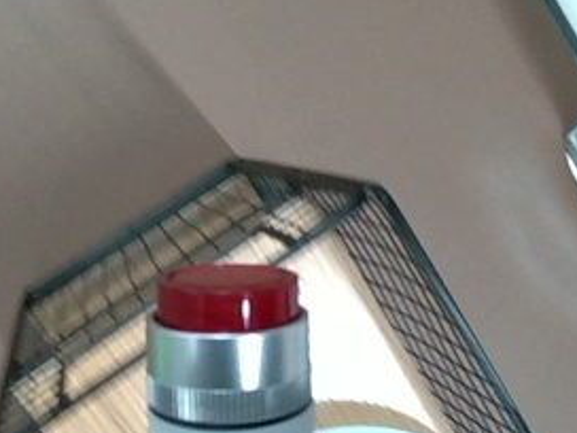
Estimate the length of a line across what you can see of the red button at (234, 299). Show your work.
Physical size: about 2.3 cm
Opposite edges: (160, 299), (298, 299)
Size in pixels = 298 - 160 = 138 px
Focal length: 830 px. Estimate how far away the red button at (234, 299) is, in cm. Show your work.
Depth = focal length * physical size / size in pixels = 830 * 2.3 / 138 = 13.8 cm
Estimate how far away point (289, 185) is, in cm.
37.4
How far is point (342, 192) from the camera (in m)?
0.306
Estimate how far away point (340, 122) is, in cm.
52.4
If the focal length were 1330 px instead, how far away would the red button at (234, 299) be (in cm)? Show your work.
Depth = focal length * physical size / size in pixels = 1330 * 2.3 / 138 = 22.2 cm
